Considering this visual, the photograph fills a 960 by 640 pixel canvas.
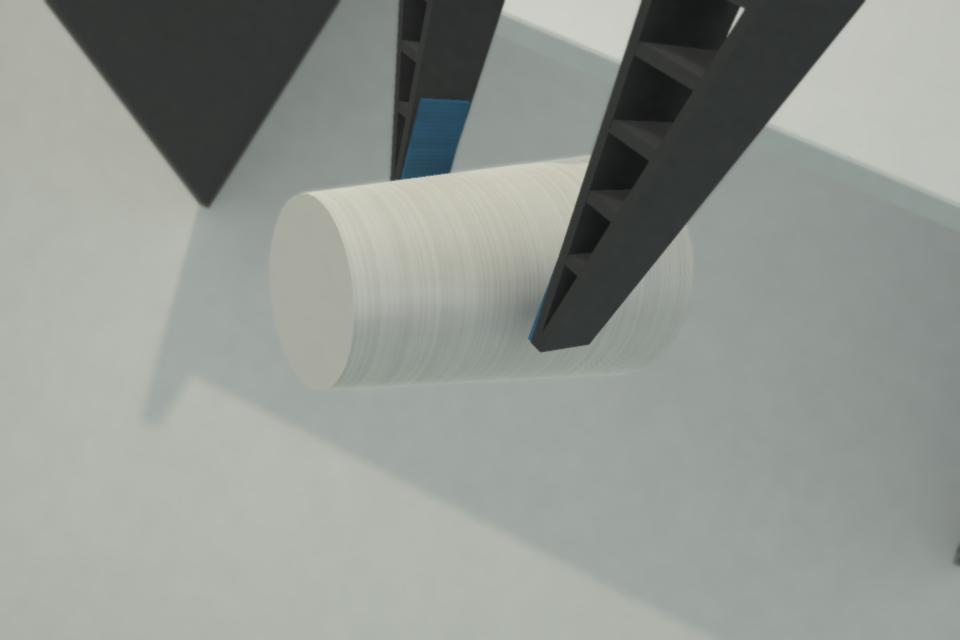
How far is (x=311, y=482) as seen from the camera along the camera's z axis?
1.36m

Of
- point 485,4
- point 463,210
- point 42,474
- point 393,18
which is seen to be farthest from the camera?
point 393,18

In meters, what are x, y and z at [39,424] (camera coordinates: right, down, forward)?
(-0.716, 0.170, 1.389)

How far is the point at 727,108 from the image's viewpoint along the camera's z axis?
16.4cm

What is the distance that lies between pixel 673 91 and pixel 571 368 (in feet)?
0.29

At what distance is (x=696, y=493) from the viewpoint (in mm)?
1357

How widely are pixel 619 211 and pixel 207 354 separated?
1.33 m

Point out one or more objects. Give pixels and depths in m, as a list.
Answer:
- cup (451, 282): 0.206 m

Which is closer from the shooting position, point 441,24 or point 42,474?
point 441,24

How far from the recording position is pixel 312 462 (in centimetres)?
137.1

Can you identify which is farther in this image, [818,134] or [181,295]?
[181,295]

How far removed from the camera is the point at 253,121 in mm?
1507

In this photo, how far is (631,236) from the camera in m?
0.19

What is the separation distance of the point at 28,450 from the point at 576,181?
1389 mm

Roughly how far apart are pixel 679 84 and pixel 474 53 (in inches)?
3.13

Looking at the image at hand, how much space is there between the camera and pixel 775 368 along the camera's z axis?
1414 millimetres

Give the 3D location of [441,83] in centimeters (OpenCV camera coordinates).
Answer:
(-1.1, -6.7, 24.3)

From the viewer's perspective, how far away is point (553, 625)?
4.267 ft
